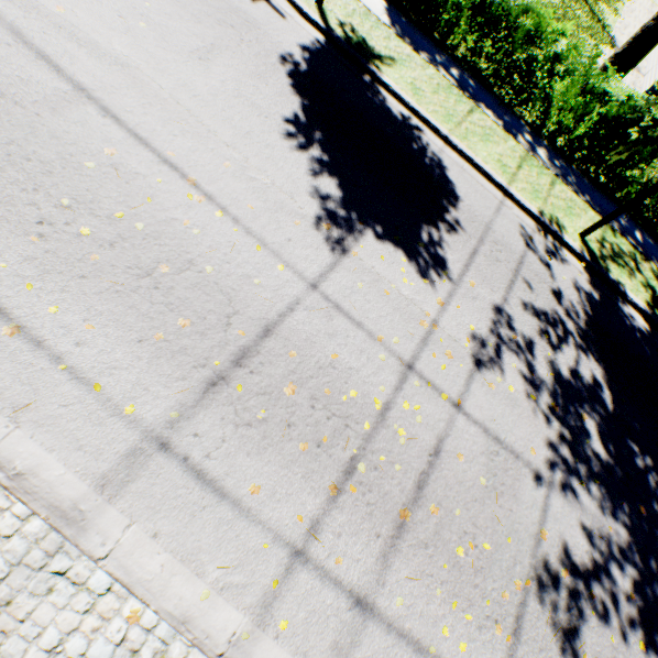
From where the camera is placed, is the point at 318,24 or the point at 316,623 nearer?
the point at 316,623

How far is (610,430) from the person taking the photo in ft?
20.0

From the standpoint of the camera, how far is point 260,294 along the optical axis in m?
4.61

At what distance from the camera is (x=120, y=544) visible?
10.2 ft

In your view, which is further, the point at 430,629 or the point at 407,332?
the point at 407,332

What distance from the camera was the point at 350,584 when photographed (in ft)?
12.0

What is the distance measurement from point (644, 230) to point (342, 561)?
11620 millimetres

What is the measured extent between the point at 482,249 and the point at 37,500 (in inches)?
287

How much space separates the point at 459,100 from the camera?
8.63 meters

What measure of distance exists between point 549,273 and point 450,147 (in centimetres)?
348

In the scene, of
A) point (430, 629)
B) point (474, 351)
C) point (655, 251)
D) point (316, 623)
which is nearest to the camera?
point (316, 623)

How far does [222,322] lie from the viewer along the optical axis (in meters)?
4.27

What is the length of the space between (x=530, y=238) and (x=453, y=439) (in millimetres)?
5167

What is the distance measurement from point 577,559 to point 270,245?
6.05 meters

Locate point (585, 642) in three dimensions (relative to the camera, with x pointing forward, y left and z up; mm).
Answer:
(4380, -3196, -3893)

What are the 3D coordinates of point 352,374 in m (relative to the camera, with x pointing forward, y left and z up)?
(4.65, -0.31, -0.60)

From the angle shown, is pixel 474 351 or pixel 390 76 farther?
pixel 390 76

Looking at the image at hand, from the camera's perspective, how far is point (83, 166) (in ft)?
14.4

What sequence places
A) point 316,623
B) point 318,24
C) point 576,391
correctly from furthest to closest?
point 318,24 → point 576,391 → point 316,623

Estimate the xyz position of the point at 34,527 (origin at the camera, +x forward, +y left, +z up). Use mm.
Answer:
(2949, 2453, -1656)

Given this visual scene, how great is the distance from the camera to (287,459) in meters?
3.92

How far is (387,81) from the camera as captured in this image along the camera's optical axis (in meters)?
7.73

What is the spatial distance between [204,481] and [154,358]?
4.59 feet
